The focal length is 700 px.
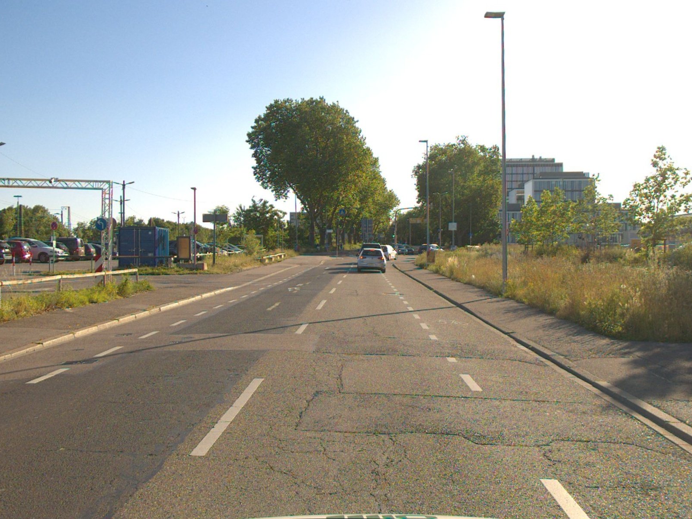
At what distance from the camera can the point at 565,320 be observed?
555 inches

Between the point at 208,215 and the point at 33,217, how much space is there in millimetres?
24349

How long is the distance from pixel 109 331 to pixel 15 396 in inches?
225

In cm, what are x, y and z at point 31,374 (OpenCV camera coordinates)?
(-384, 134, 853)

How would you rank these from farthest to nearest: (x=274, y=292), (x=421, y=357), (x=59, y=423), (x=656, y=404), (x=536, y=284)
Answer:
(x=274, y=292)
(x=536, y=284)
(x=421, y=357)
(x=656, y=404)
(x=59, y=423)

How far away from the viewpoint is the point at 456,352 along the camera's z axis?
10240 mm

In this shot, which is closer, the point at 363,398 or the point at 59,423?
the point at 59,423

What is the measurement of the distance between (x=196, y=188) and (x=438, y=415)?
34.9 meters

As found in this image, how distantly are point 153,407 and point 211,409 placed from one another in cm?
58

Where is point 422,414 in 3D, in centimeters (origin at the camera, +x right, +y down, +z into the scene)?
(69, 135, 637)

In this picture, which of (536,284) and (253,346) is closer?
(253,346)

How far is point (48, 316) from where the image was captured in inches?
567

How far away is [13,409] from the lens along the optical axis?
660cm

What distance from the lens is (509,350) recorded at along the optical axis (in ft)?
34.6

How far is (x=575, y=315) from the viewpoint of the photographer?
581 inches

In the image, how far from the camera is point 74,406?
6.66 meters

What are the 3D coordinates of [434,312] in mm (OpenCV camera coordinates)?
(2082, 1168, 16373)

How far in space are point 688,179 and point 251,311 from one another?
23.2m

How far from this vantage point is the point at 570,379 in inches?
331

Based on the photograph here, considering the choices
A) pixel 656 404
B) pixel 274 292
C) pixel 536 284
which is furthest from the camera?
pixel 274 292

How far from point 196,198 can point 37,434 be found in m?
34.7

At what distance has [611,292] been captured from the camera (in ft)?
45.2

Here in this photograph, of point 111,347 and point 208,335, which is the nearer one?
point 111,347
